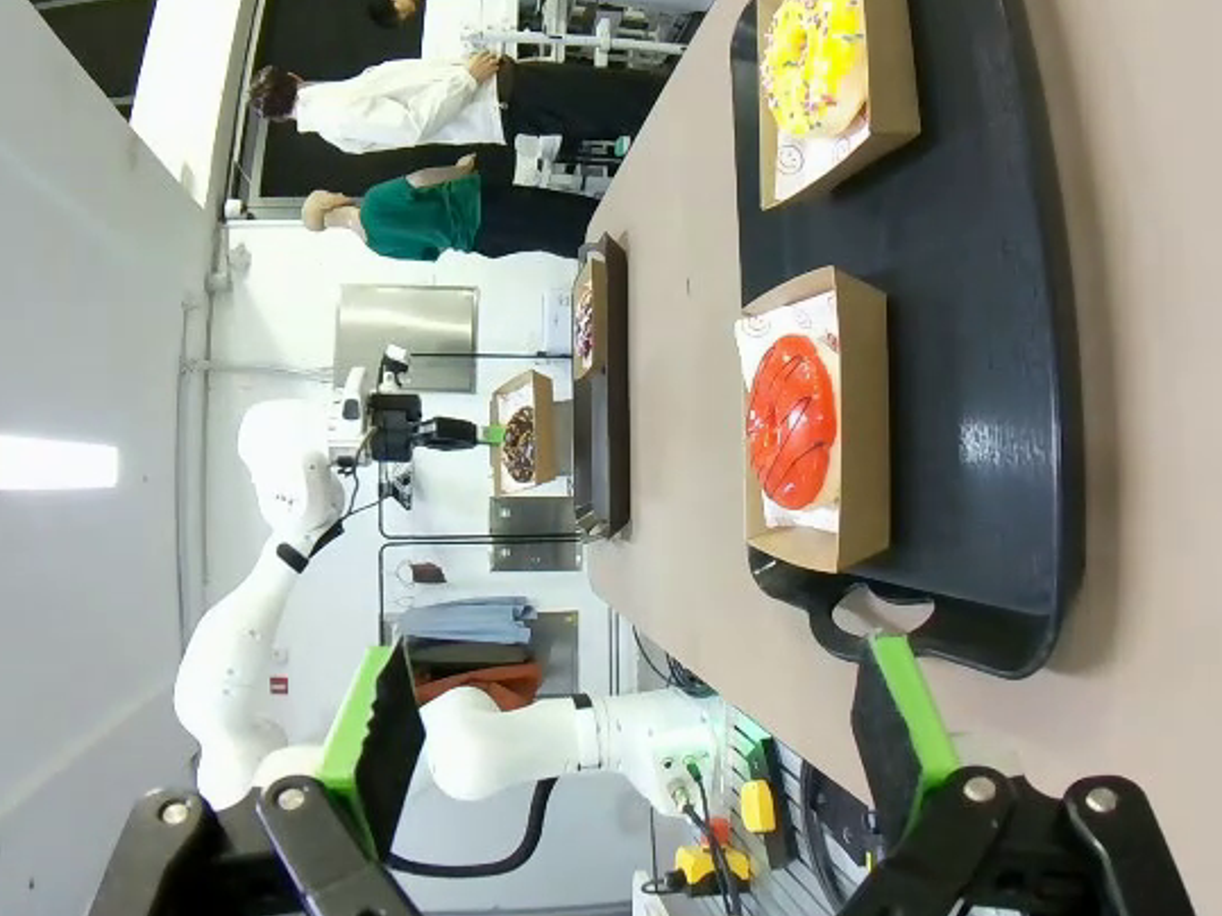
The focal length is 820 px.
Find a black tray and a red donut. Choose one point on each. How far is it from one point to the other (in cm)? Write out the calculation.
Black tray: pixel (948, 223), depth ≈ 32.7 cm
Red donut: pixel (792, 400), depth ≈ 40.8 cm
Difference across the image ≈ 9.2 cm
Depth difference = 40.8 - 32.7 = 8.1 cm
Total distance = √(difference across the image² + depth difference²) = √(9.2² + 8.1²) = 12.3 cm
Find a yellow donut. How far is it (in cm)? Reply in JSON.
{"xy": [812, 60], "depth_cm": 37.7}
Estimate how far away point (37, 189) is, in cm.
217.3
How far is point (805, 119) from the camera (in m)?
0.389
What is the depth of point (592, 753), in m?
1.055
